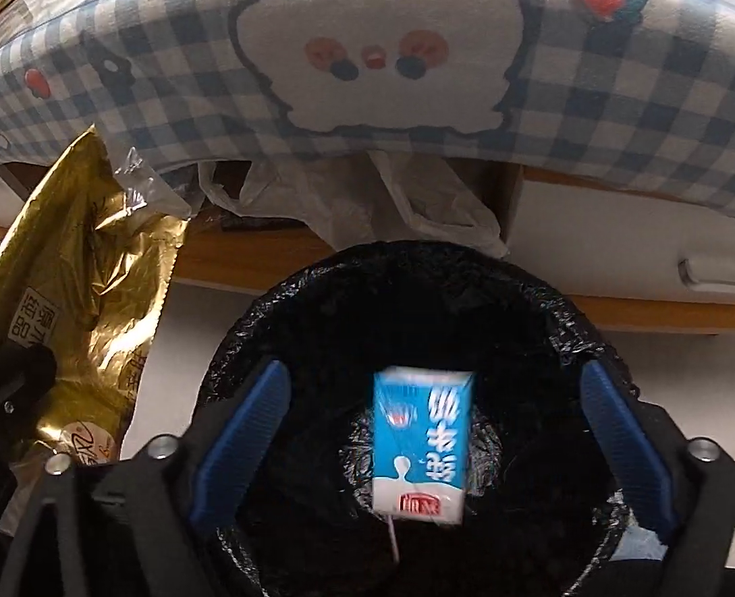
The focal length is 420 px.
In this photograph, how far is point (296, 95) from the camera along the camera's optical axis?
0.493 feet

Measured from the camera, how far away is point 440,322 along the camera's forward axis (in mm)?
327

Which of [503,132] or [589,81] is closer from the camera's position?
[589,81]

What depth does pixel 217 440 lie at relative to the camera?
92mm

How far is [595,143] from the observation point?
0.138 meters

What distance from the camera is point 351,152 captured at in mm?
187

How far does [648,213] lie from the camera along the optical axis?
0.221m

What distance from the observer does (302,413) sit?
1.157 ft

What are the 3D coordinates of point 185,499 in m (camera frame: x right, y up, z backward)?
(-0.041, -0.043, -0.076)

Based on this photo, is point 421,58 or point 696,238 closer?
point 421,58

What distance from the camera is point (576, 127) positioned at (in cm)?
13.3

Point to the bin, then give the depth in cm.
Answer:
(416,273), 28.8 cm

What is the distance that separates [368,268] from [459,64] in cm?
17.5

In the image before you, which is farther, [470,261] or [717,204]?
[470,261]

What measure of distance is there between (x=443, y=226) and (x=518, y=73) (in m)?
0.169

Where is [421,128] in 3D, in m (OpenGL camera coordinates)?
(0.020, 0.068, -0.157)

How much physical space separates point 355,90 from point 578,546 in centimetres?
28.2

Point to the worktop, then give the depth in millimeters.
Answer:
(401, 83), 134 millimeters
